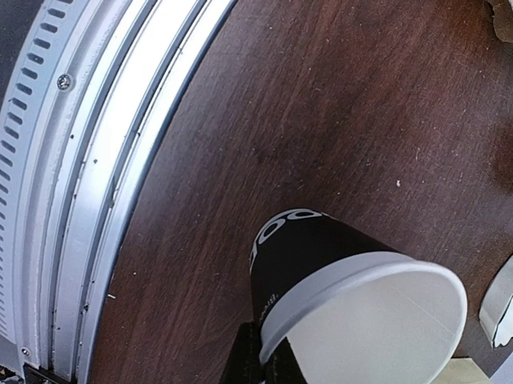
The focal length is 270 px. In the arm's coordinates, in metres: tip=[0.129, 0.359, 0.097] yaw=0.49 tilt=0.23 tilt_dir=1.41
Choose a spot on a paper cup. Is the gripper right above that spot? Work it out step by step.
Paper cup: pixel (321, 264)
Spot straight below the gripper: (245, 244)
Gap right in the image ≈ 0.017 m
Gap up in the image ≈ 0.033 m, ignoring height (the point only appears below the landing spot because of the viewpoint)
Image right, in the arm's axes = (cos(yaw), sin(yaw)) = (cos(0.49), sin(0.49)) = (0.882, 0.471)
Image up, in the arm's axes = (-sin(yaw), cos(yaw)) = (-0.471, 0.882)
Move = gap right · image right + gap up · image up = 0.017 · (0.882, 0.471) + 0.033 · (-0.471, 0.882) = (-0.001, 0.037) m
New position = tip + move = (0.129, 0.359) + (-0.001, 0.037) = (0.128, 0.396) m
Distance to move = √((-0.001)² + 0.037²) = 0.037 m
Lined up (within 0.02 m)? 0.037 ≥ 0.02, so no
